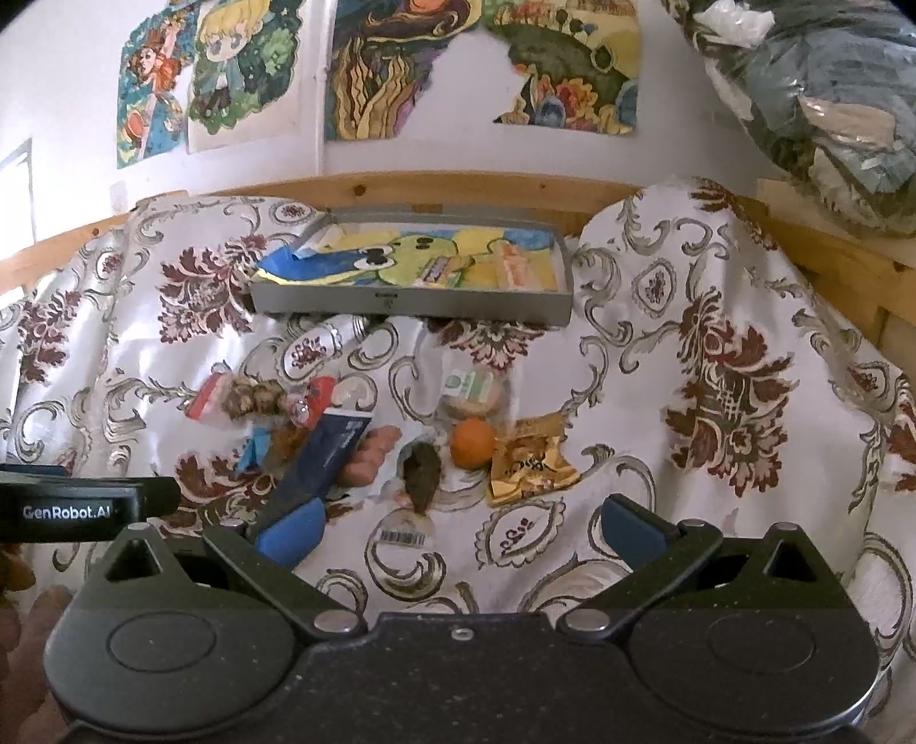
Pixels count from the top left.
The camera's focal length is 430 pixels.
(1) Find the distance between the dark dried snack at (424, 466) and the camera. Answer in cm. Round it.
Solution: Maybe 30 centimeters.
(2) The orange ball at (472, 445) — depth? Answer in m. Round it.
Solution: It's about 0.31 meters away.
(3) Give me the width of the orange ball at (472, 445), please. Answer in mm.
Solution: Looks like 33 millimeters.
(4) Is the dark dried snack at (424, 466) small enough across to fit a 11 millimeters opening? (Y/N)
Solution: N
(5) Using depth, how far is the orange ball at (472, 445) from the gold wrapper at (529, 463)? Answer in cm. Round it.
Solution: Somewhere around 4 centimeters.
